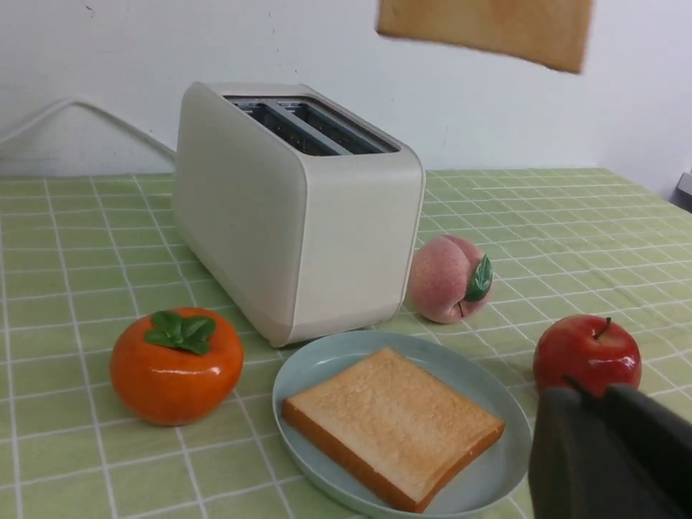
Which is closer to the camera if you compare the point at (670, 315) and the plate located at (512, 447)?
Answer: plate located at (512, 447)
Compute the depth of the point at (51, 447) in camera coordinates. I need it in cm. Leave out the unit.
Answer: 39.9
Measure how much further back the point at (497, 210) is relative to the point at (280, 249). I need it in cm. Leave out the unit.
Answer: 43.5
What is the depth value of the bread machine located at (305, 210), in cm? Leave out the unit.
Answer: 45.2
